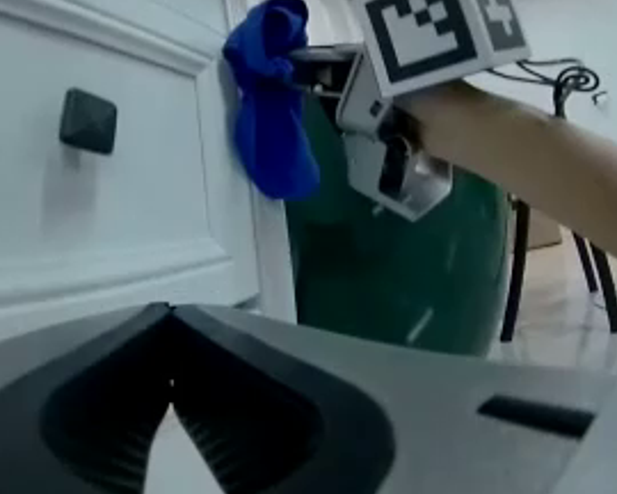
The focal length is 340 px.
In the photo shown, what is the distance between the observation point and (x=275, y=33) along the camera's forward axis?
237 mm

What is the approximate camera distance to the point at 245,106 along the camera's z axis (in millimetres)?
253

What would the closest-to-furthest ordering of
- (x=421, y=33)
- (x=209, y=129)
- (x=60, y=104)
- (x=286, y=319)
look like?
(x=60, y=104), (x=421, y=33), (x=209, y=129), (x=286, y=319)

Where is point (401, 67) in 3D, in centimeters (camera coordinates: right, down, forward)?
(5.9, -9.8, 18.9)

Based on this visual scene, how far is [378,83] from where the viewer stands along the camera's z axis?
0.199 meters

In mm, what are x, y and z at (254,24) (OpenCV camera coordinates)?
(-30, -165, 223)

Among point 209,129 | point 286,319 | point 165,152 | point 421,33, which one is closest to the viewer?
point 421,33

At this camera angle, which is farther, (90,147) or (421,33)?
(421,33)

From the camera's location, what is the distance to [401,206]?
10.81 inches

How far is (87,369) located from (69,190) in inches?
4.40

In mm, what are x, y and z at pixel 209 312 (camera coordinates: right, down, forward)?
(-29, 21, 105)

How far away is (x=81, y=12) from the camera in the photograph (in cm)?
12.6

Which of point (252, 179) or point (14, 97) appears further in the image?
point (252, 179)

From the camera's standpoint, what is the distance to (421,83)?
0.187 m

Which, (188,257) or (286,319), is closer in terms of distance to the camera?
(188,257)

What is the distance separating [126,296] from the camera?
0.544ft

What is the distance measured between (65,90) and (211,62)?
0.134m

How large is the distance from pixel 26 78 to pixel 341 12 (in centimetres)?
373.8

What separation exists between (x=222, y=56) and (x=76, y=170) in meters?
0.167

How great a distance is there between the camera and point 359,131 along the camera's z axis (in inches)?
9.20

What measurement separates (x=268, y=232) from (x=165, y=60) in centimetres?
16.2

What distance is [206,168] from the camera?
0.231 metres

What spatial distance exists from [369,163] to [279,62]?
102 mm
